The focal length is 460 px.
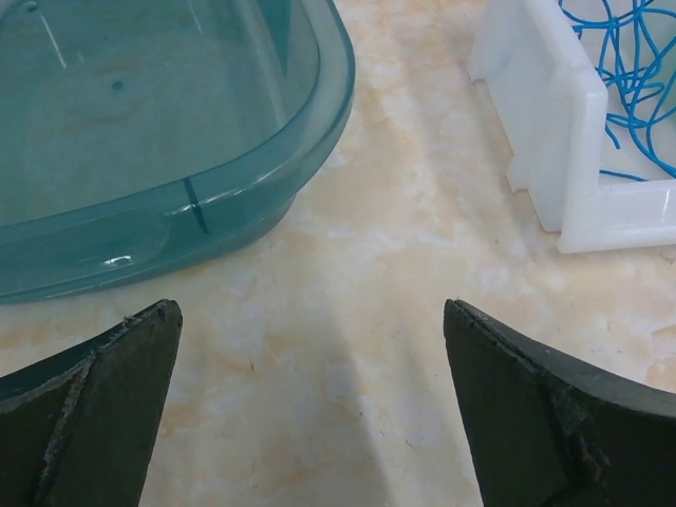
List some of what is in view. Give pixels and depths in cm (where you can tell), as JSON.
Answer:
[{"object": "translucent teal tray", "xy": [66, 138], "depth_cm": 27.4}, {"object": "blue wires", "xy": [640, 74]}]

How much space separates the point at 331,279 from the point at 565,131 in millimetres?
123

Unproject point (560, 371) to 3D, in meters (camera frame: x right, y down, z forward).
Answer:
(0.043, 0.023, 0.090)

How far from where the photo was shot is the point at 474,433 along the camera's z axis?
12.4cm

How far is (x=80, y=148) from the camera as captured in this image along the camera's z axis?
0.270 m

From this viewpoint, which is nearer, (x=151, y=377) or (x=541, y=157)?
(x=151, y=377)

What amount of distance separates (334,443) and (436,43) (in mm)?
272

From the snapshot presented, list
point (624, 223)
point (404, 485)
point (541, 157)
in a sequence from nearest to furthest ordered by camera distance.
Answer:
point (404, 485) < point (624, 223) < point (541, 157)

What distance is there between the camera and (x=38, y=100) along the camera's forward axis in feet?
0.955

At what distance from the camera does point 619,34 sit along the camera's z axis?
29.7cm

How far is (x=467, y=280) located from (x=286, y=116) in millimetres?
147

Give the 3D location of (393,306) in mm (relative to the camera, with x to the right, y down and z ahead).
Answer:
(26, 25, 220)

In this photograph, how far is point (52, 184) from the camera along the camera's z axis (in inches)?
10.06

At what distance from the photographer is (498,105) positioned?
28.1 centimetres

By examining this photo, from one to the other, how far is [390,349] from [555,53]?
0.146 metres

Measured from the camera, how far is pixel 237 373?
0.202m

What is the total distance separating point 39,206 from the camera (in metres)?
0.247

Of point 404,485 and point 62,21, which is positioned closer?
point 404,485
